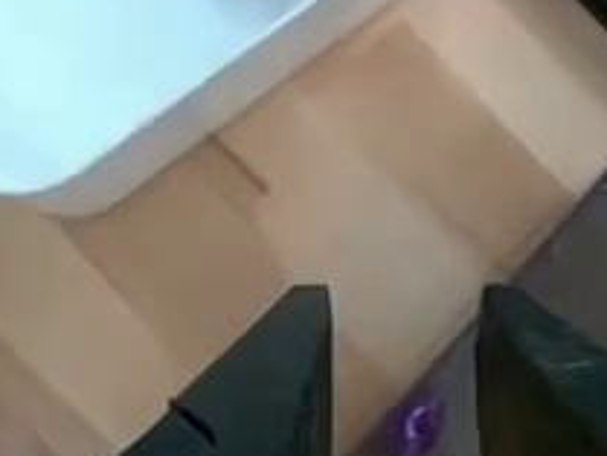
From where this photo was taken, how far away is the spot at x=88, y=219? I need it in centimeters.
29.7
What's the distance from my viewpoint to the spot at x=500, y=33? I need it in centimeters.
31.9
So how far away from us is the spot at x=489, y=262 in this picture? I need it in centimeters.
30.5
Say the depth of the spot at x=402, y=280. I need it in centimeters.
30.1
